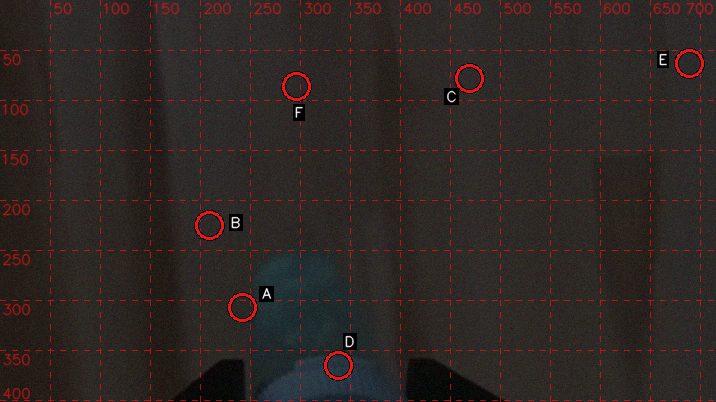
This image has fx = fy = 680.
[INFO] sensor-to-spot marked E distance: 12.7 inches.
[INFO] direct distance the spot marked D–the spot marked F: 8.1 inches.
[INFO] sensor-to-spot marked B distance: 10.7 inches.
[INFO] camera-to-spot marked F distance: 11.1 inches.
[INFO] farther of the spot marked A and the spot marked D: The spot marked A.
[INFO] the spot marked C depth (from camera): 11.8 inches.
